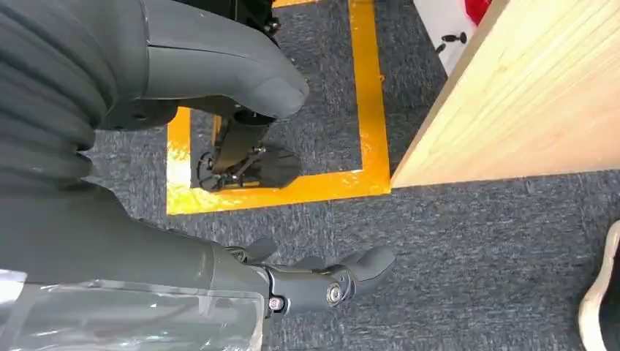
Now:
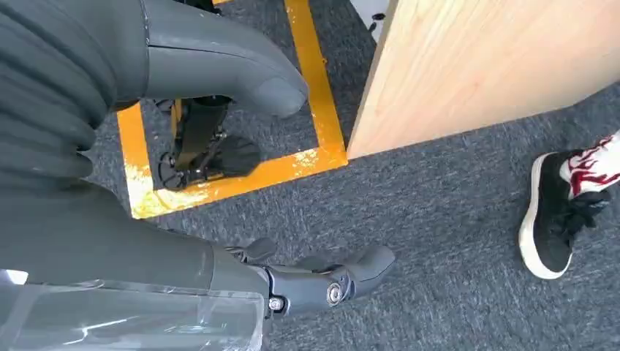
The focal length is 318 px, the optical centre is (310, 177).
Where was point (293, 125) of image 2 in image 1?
[338, 142]
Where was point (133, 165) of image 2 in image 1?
[175, 159]
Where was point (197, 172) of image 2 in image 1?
[234, 177]
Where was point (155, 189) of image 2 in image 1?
[191, 187]
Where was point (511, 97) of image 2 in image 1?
[597, 151]
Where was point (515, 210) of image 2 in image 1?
[579, 277]
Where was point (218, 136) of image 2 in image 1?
[256, 150]
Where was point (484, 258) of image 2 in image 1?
[531, 325]
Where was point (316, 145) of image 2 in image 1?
[359, 167]
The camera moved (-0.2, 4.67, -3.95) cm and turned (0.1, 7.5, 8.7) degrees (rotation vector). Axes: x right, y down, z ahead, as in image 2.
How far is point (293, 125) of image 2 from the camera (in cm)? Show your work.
In image 1: (338, 142)
Lens distortion: small
Without the rotation = (338, 142) rotated by (-0.1, -7.5, -8.7) degrees = (291, 142)
Shift in y = 142 − 125 = 17 px
Pixels from centre = 142 − 177 = -35 px
Depth = (focal length × move down − pixels from centre × move ahead) / shift = (318 × 4.67 − (-35) × (-3.95)) / 17 = (1485.06 − 138.25) / 17 = 1346.81 / 17 = 79.2 cm
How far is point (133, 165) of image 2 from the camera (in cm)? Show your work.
In image 1: (175, 159)
Lens distortion: small
Without the rotation = (175, 159) rotated by (-0.1, -7.5, -8.7) degrees = (122, 184)
Shift in y = 184 − 165 = 19 px
Pixels from centre = 184 − 177 = 7 px
Depth = (focal length × move down − pixels from centre × move ahead) / shift = (318 × 4.67 − 7 × (-3.95)) / 19 = (1485.06 − (-27.65)) / 19 = 1512.71 / 19 = 79.6 cm
